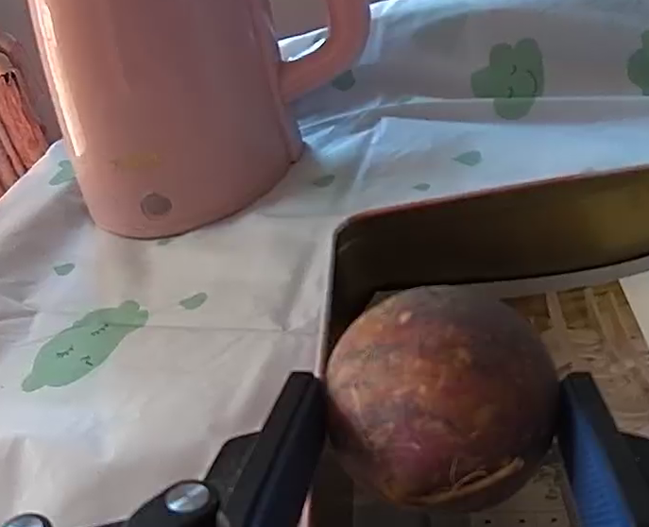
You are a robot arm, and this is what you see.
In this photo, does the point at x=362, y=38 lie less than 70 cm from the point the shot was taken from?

Yes

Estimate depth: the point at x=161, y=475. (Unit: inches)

7.0 in

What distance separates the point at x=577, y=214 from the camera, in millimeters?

186 mm

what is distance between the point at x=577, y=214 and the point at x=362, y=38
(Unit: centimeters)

17.4 cm

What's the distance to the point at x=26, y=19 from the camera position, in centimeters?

82.0 cm

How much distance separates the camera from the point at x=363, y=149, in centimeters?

32.1 cm

